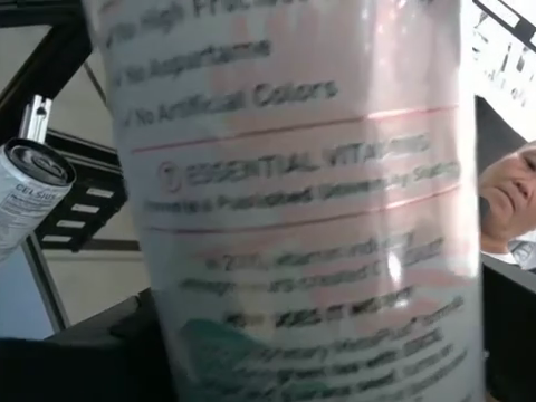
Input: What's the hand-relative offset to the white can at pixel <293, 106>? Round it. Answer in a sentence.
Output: Move the gripper 0.01 m to the left, 0.05 m up and 0.04 m back.
